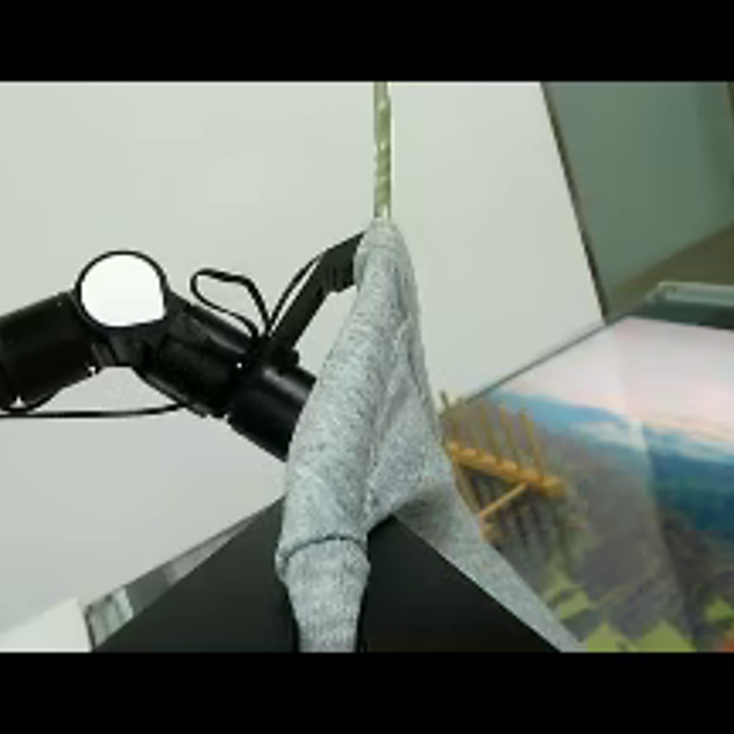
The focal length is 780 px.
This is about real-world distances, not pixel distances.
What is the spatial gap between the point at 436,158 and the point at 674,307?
1.682ft

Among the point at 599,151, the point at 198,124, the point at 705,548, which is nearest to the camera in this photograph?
the point at 705,548

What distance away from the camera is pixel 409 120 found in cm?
125.9

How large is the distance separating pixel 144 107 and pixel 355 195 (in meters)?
0.33

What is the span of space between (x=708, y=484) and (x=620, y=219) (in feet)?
5.11

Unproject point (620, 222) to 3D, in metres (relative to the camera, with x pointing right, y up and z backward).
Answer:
(0.717, 0.409, -2.294)

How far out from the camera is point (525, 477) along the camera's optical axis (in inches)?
40.65

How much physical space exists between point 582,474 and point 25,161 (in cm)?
81.9

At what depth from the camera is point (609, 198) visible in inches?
89.18

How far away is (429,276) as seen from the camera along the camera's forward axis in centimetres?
132.2

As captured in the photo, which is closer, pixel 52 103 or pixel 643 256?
pixel 52 103

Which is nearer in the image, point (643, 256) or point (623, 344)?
point (623, 344)

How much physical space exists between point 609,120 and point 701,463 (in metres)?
1.54

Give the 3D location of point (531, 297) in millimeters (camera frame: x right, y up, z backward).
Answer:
(291, 123, -1412)

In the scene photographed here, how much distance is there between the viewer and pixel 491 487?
3.468 ft

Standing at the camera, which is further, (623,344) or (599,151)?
(599,151)

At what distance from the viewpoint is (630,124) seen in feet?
7.39

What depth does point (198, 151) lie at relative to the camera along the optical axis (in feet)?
3.59

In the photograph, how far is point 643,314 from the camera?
4.788ft

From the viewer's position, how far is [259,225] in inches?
45.09

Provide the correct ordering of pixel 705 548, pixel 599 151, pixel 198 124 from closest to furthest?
pixel 705 548
pixel 198 124
pixel 599 151

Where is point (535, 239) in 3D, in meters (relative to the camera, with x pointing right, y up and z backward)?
(0.292, 0.221, -1.393)

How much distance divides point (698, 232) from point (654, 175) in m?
0.25
